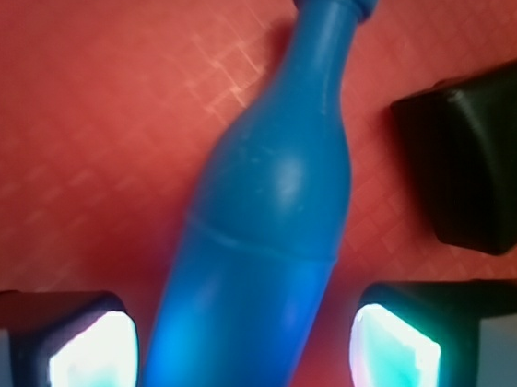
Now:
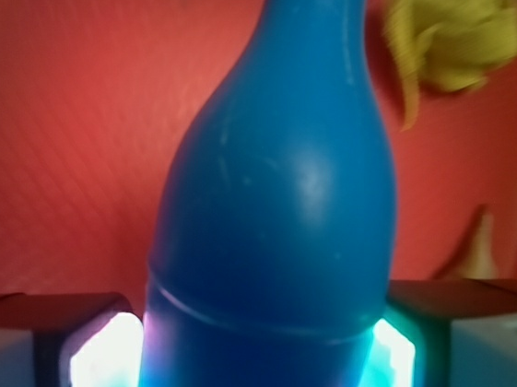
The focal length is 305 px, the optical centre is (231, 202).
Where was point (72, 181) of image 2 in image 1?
[48, 65]
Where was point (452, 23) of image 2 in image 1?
out of view
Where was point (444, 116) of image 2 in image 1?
out of view
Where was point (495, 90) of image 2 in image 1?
out of view
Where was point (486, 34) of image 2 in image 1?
out of view
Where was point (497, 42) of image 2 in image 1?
out of view
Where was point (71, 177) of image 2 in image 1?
[45, 56]
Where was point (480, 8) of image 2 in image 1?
out of view
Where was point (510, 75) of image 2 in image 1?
out of view
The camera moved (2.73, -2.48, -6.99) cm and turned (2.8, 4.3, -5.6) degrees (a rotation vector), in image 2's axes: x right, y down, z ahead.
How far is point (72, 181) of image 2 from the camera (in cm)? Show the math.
In image 1: (48, 65)
Lens distortion: too large to triangulate
Estimated depth ≈ 13.9 cm
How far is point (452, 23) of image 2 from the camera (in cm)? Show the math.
In image 1: out of view, so can't triangulate
Estimated depth ≈ 12.0 cm
